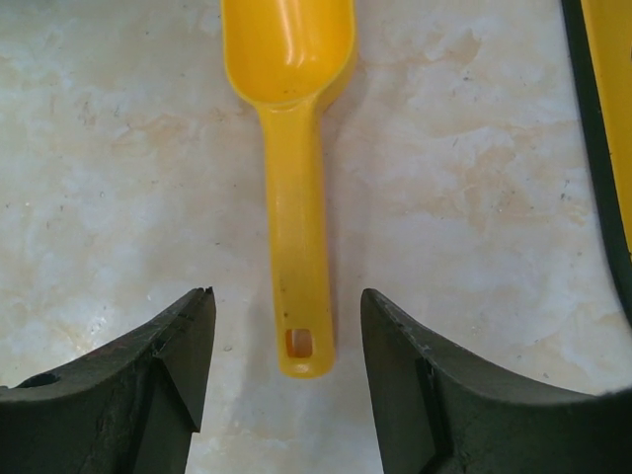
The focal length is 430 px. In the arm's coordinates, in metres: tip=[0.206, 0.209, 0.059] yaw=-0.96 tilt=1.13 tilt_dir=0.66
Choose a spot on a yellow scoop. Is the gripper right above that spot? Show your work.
Yellow scoop: pixel (288, 37)
Going straight down, the gripper lands at: (292, 305)
Gap right in the picture ≈ -0.002 m
Gap up in the picture ≈ 0.127 m
Picture right, in the arm's axes = (cos(yaw), sin(yaw)) = (cos(-0.96), sin(-0.96)) = (0.574, -0.819)
Picture up, in the arm's axes = (-sin(yaw), cos(yaw)) = (0.819, 0.574)
Move = gap right × picture right + gap up × picture up = -0.002 × (0.574, -0.819) + 0.127 × (0.819, 0.574) = (0.103, 0.075) m
New position = tip + move = (0.206, 0.209) + (0.103, 0.075) = (0.309, 0.284) m
Length of the move = √(0.103² + 0.075²) = 0.127 m
Lined up (within 0.02 m)? 0.127 ≥ 0.02, so no
